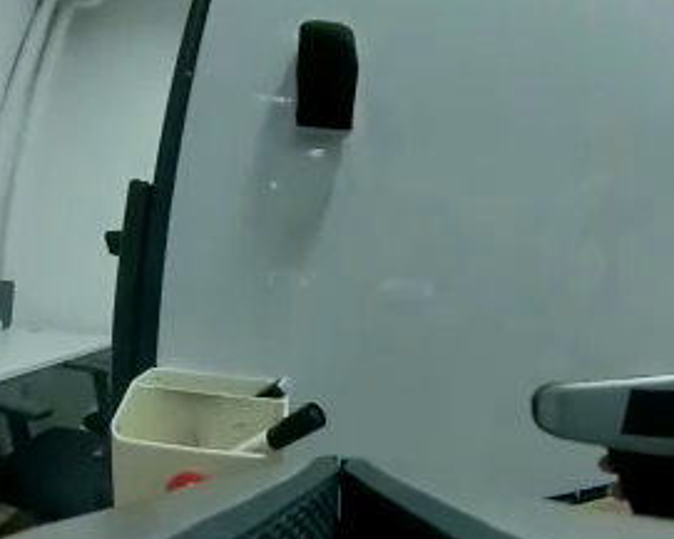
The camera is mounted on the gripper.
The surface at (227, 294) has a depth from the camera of 0.328m.
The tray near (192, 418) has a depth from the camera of 0.267m.
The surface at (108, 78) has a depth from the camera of 1.825m.
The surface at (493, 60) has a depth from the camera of 0.391m.
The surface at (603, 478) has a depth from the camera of 0.388m.
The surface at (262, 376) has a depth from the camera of 0.329m.
